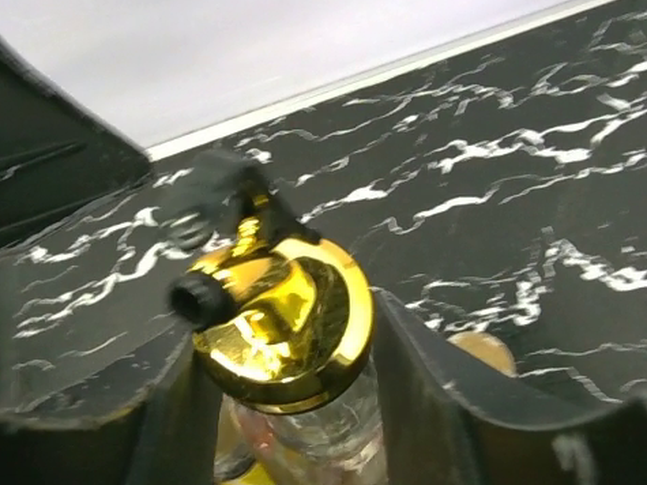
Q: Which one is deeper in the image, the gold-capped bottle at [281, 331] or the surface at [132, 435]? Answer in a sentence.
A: My answer is the gold-capped bottle at [281, 331].
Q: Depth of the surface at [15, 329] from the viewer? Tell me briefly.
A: Roughly 41.8 cm from the viewpoint.
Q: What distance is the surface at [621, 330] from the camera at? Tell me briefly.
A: Roughly 34.3 cm.
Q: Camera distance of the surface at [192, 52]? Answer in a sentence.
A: It's 47.7 cm away.
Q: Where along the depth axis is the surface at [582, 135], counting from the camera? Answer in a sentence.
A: It's roughly 41.9 cm from the lens.
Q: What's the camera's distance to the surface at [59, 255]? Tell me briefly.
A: Approximately 44.6 cm.
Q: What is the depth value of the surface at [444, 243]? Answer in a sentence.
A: The camera is 39.3 cm from the surface at [444, 243].
